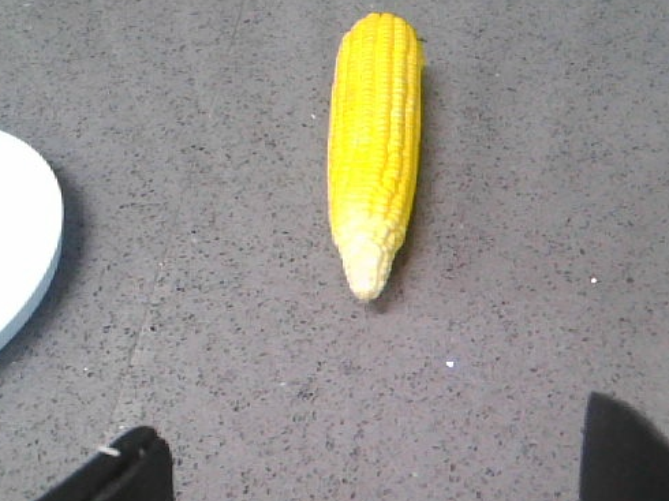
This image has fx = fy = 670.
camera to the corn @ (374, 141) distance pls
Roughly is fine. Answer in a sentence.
The corn @ (374, 141) has a depth from the camera of 33 cm.
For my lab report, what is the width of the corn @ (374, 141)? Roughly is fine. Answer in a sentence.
Width-wise, the corn @ (374, 141) comes in at 5 cm.
